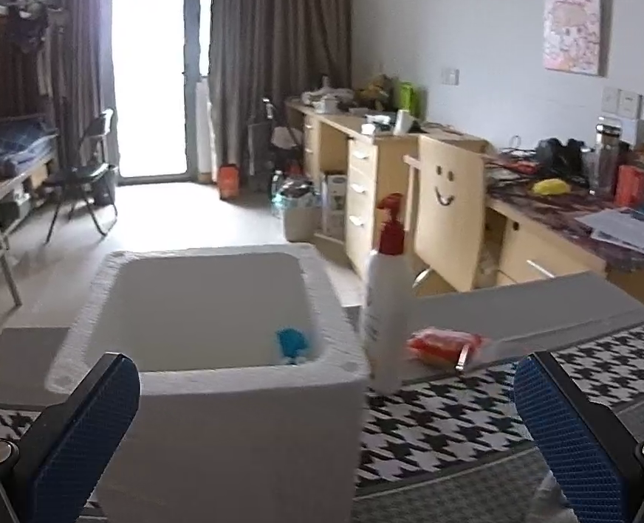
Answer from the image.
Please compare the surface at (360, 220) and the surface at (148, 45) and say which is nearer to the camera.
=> Comparing the surface at (360, 220) and the surface at (148, 45), the smaller distance from the camera belongs to the surface at (360, 220).
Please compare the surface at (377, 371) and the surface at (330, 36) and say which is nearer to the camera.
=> Comparing the surface at (377, 371) and the surface at (330, 36), the smaller distance from the camera belongs to the surface at (377, 371).
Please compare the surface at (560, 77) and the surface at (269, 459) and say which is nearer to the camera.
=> Comparing the surface at (560, 77) and the surface at (269, 459), the smaller distance from the camera belongs to the surface at (269, 459).
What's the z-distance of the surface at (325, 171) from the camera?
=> The surface at (325, 171) appears at a camera distance of 2.70 meters.
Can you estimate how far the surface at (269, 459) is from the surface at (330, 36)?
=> The direct distance between the surface at (330, 36) and the surface at (269, 459) works out to 3.78 meters.
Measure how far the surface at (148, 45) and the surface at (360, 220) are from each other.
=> The actual distance between the surface at (148, 45) and the surface at (360, 220) is close to 2.52 meters.
